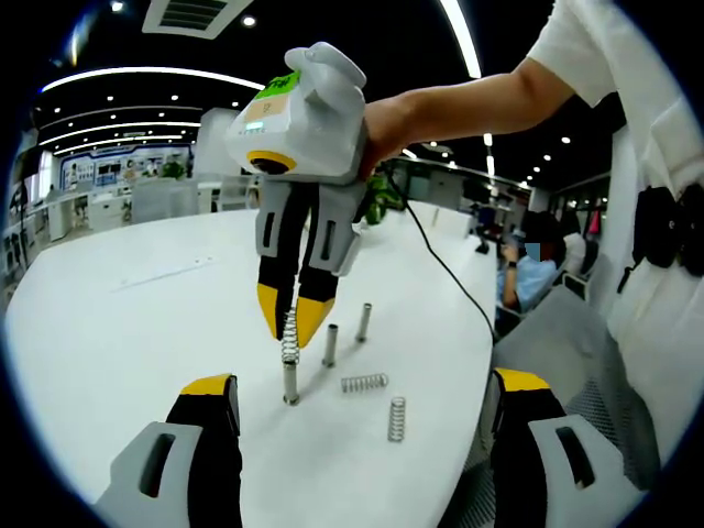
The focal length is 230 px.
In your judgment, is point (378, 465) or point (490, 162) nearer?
point (378, 465)

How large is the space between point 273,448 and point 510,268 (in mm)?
1187

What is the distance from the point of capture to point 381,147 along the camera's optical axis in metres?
0.16

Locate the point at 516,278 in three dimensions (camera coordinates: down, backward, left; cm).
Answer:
(5.3, -95.6, -75.4)

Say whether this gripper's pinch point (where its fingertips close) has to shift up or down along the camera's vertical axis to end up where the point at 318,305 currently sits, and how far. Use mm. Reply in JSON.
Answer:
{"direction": "up", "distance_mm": 32}

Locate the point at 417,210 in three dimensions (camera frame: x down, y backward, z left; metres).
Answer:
(-0.426, -1.665, -0.416)

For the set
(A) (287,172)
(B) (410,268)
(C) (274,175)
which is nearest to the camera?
(A) (287,172)

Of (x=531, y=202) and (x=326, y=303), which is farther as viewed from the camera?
(x=531, y=202)

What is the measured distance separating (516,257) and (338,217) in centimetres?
119.8

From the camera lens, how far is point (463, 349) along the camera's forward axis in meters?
0.34

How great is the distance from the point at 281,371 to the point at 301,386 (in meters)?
0.03

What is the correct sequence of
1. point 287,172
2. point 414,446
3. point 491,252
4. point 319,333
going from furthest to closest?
point 491,252, point 319,333, point 414,446, point 287,172

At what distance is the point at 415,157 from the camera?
18.910 feet

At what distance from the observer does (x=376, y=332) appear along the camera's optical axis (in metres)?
0.35

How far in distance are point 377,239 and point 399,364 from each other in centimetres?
69.9

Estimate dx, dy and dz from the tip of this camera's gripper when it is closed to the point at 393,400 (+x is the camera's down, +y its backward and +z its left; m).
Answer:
(0.090, -0.114, -0.032)

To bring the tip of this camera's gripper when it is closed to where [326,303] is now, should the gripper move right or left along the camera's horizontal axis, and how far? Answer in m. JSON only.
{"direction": "left", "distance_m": 0.028}

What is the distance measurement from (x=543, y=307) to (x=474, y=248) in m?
0.97

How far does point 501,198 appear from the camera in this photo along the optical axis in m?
4.89

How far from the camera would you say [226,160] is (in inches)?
178.31

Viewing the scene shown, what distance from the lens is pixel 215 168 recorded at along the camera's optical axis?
4.38 m

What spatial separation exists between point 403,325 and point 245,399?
275 mm

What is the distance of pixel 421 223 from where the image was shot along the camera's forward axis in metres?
1.63

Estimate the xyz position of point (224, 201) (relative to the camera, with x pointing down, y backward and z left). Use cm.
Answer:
(-87.1, -261.1, 179.9)

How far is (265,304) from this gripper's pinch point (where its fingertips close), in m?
0.10

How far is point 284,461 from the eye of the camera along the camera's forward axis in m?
0.14

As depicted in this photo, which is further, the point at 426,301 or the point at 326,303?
the point at 426,301
